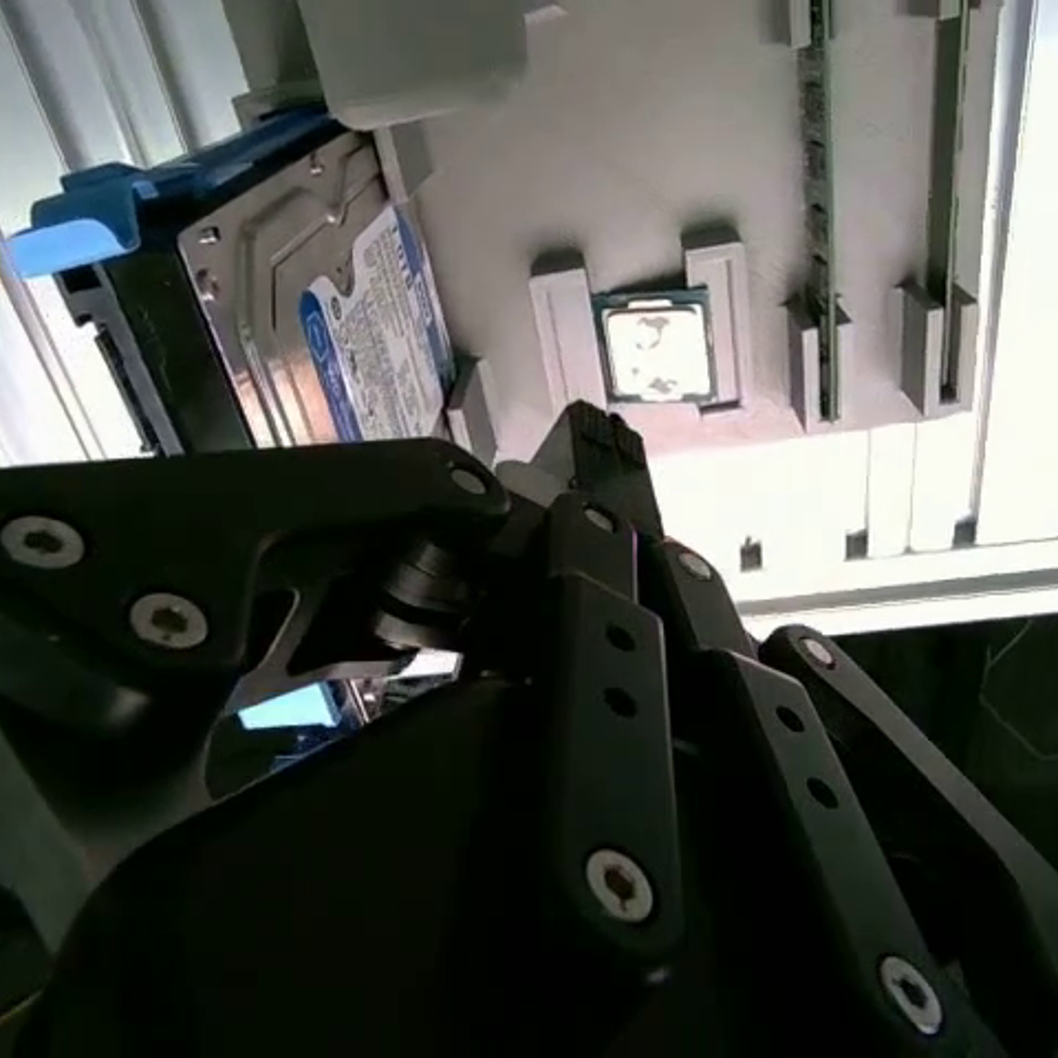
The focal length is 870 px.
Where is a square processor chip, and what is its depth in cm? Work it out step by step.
Position in the image: (653, 351)
Opposite edges: (650, 291), (659, 401)
Span in the image = sqrt((659 - 650)^2 + (401 - 291)^2) = 110 px
Physical span ≈ 3.6 cm
Depth = focal length * physical span / span in the image = 870 * 3.6 / 110 = 28.5 cm
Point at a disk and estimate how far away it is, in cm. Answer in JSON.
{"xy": [371, 311], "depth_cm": 20.7}
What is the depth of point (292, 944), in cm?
5.8
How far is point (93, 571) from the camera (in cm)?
7.2
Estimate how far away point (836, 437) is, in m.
0.310
